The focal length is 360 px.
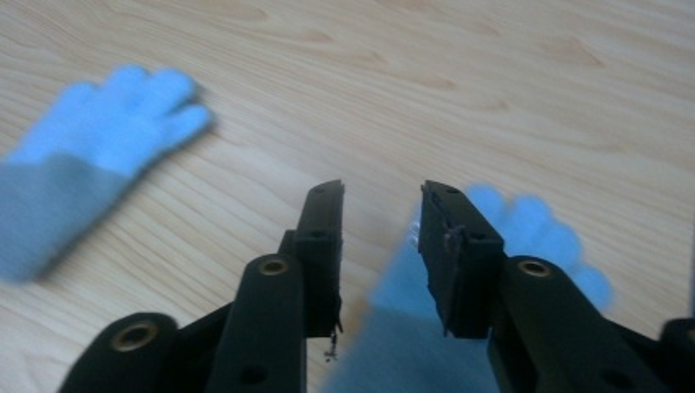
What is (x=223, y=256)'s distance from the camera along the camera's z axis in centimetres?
16.7

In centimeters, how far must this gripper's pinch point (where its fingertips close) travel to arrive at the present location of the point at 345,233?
6.2

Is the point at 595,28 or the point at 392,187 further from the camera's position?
the point at 595,28

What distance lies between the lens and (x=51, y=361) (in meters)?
0.15

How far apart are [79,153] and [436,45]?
0.694 ft

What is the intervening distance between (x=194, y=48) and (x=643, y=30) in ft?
0.98

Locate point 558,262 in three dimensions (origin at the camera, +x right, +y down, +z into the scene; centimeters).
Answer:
(9.5, 3.0, 16.0)

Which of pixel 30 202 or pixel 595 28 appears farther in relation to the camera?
pixel 595 28

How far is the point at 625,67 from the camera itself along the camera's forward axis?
8.80 inches

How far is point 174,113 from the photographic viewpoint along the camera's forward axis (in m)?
0.19

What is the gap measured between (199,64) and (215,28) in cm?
3.3

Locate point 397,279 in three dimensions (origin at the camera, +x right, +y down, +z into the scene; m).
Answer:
(0.022, 0.036, 0.156)

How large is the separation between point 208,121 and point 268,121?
0.03 metres

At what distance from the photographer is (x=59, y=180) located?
163 mm

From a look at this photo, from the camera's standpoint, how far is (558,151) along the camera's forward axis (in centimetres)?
19.5

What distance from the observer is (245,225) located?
0.17 m

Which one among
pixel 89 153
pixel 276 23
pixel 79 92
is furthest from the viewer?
pixel 276 23

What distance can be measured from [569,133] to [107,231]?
0.25 metres

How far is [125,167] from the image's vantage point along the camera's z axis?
0.17m

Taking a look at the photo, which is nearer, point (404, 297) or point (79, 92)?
point (404, 297)

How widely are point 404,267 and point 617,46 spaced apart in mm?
213

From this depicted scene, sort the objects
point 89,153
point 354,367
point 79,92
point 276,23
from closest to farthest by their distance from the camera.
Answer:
point 354,367 < point 89,153 < point 79,92 < point 276,23

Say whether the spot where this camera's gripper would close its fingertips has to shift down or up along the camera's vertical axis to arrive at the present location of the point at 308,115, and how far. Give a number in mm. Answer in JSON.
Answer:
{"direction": "up", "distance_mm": 53}

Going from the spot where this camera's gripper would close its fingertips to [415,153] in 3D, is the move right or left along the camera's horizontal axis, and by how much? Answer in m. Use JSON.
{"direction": "right", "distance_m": 0.028}

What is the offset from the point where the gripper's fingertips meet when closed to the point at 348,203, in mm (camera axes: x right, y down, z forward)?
(-8, -3, 67)

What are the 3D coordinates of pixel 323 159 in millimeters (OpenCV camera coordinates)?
(-12, -20, 191)

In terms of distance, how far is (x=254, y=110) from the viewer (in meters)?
0.20
